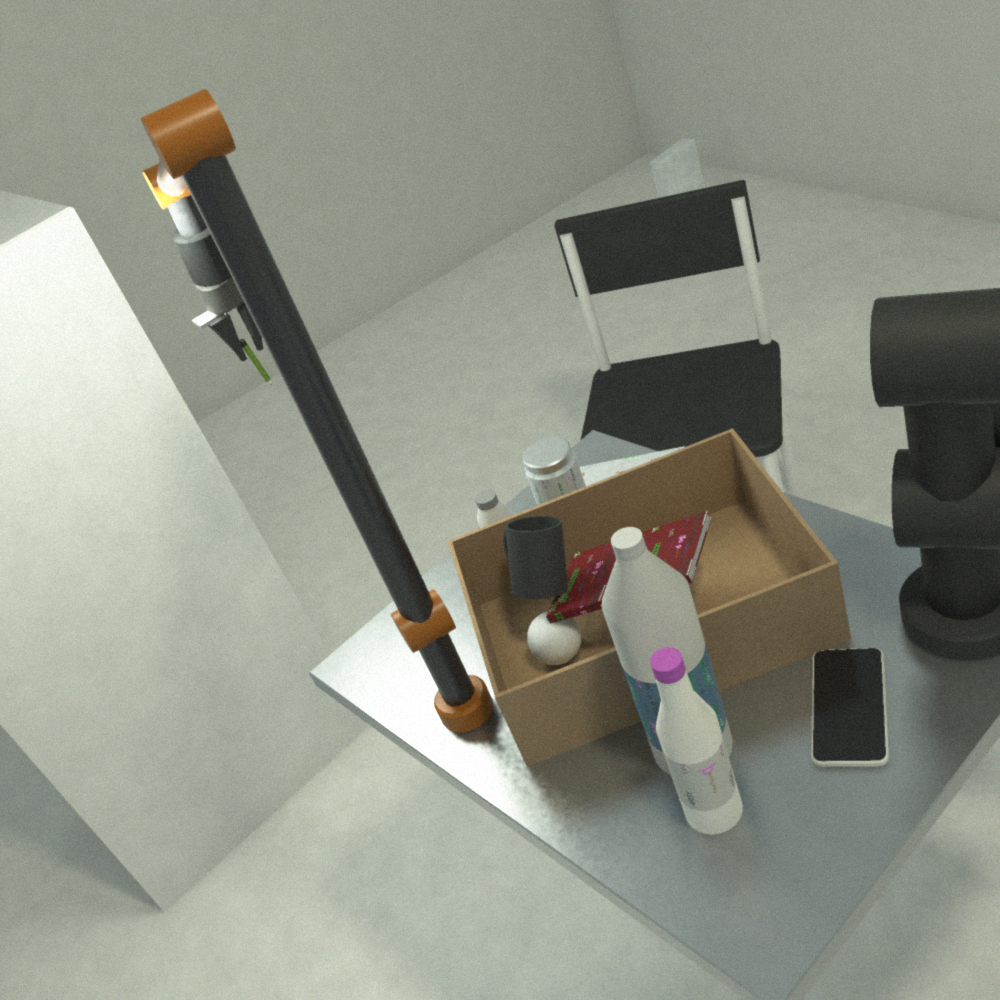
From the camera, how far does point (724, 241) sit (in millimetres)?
2418

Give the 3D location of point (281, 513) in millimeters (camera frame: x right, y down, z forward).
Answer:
(-686, 42, 3493)

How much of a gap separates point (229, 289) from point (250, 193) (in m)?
2.603

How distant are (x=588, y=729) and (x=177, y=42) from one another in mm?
3168

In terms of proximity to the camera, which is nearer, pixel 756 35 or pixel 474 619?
pixel 474 619

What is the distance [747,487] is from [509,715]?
0.477m

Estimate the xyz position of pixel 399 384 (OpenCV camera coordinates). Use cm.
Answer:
(-35.3, -40.6, 390.7)

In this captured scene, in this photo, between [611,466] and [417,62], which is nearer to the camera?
[611,466]

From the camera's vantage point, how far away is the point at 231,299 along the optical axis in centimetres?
153.5

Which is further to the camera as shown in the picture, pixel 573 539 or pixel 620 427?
pixel 620 427

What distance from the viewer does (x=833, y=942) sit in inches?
40.01

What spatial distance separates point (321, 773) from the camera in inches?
101.40

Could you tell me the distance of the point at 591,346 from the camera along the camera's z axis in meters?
3.703

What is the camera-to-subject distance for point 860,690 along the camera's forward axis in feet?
3.954

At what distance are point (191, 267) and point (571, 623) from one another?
0.695m

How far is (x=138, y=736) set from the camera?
87.93 inches

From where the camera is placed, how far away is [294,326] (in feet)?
3.323
